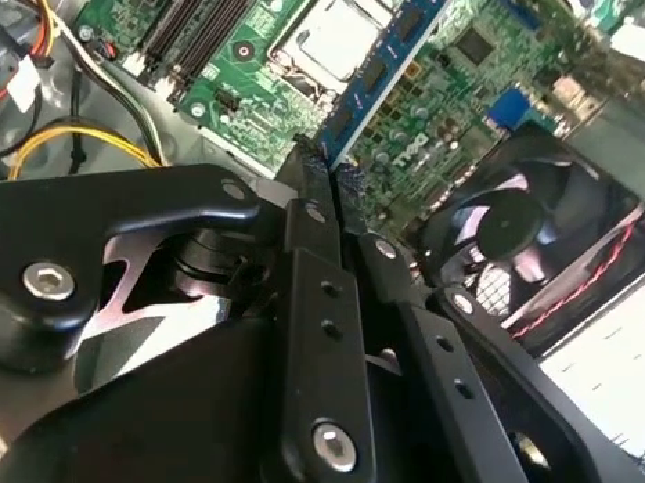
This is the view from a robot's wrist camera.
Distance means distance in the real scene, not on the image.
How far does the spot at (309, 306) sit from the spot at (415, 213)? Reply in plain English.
Just about 11.7 inches.
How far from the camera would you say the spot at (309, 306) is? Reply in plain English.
Estimated at 3.4 inches.
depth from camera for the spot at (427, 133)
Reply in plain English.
I'd estimate 13.6 inches.
